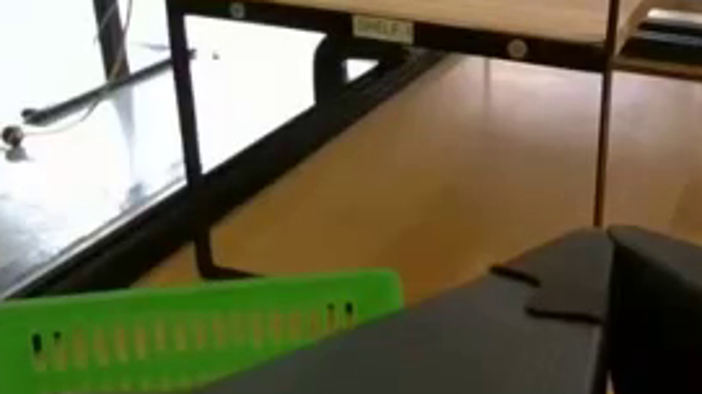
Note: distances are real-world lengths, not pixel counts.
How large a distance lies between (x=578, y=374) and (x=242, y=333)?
315mm

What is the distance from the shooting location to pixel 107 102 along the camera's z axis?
3.58m

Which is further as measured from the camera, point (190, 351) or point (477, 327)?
point (190, 351)

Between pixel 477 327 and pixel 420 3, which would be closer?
pixel 477 327

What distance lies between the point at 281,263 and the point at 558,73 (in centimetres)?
36.8

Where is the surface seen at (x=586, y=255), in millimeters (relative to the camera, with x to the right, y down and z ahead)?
(24, 6, 84)

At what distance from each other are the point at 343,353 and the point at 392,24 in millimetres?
307

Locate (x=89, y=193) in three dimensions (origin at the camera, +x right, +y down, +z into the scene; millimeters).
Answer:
(-793, -22, 2856)

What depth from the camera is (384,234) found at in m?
0.49

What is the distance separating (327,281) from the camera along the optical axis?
0.35 metres

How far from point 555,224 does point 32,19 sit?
4.51m

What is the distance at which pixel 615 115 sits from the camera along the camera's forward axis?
2.084 ft

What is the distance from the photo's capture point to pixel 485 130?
2.039 ft

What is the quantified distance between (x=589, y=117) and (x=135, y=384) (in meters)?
0.40

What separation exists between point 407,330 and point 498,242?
422 millimetres

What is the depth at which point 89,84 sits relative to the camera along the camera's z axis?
3691mm

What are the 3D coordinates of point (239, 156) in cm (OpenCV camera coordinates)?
(-6.6, -2.6, 54.7)

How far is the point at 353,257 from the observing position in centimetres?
47.3

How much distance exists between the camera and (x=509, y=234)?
48.0cm

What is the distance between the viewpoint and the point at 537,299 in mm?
69
